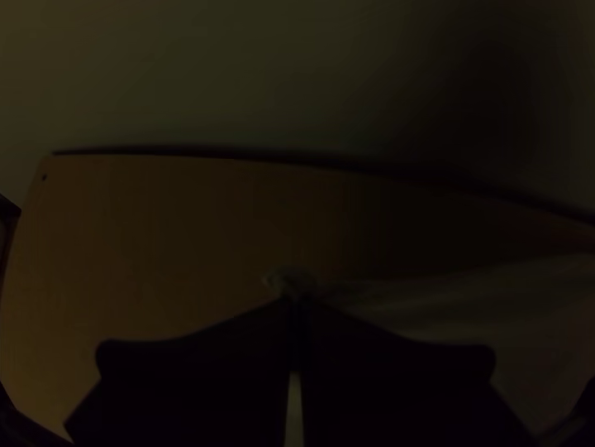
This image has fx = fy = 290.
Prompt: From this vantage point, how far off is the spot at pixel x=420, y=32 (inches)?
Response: 4.7

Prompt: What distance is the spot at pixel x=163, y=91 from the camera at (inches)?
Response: 6.8

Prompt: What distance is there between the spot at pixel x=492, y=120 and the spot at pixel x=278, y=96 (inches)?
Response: 6.4

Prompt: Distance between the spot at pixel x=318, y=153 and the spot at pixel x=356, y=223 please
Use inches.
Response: 2.7

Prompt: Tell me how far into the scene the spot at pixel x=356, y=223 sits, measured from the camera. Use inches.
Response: 8.2

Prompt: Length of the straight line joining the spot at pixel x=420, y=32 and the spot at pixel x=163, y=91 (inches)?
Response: 6.8

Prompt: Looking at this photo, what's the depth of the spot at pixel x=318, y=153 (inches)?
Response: 9.1

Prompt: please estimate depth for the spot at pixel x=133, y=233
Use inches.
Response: 7.8

